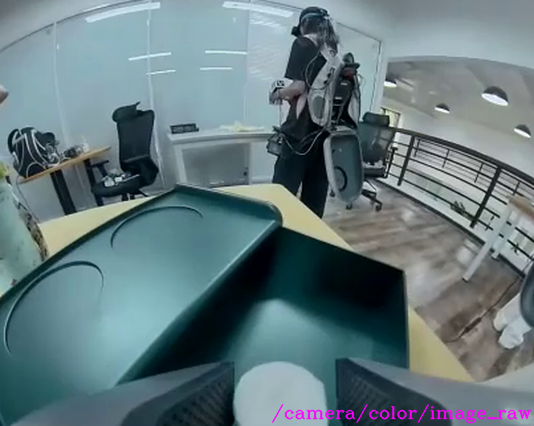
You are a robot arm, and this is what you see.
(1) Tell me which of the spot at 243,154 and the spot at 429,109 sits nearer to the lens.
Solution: The closer one is the spot at 243,154.
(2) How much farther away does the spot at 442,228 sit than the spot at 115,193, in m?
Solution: My estimate is 0.37 m.
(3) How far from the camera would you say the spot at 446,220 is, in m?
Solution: Somewhere near 2.10 m.
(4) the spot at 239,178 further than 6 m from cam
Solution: No
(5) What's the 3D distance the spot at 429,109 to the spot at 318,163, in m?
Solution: 6.24 m
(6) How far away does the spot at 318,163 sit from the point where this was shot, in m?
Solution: Around 1.27 m.
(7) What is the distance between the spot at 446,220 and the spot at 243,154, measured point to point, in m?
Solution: It comes to 2.83 m.
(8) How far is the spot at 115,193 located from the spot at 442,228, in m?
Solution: That's roughly 3.39 m.
